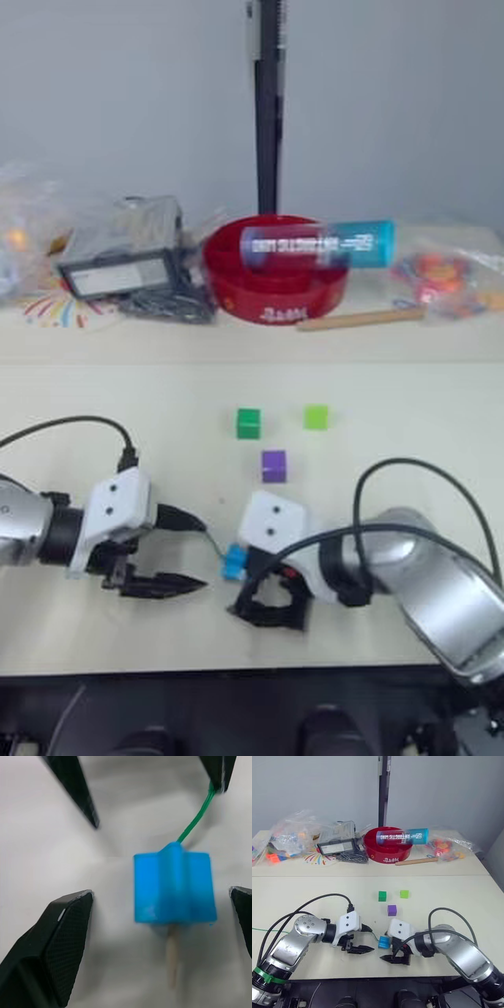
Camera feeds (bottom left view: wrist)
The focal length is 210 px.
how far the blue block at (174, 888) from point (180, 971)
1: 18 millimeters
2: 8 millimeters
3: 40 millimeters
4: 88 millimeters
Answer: 3: 40 millimeters
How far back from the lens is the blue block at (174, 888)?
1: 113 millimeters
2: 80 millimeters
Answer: 2: 80 millimeters
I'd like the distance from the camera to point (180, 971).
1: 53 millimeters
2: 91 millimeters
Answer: 2: 91 millimeters
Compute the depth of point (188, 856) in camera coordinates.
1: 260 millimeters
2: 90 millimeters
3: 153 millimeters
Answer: 2: 90 millimeters
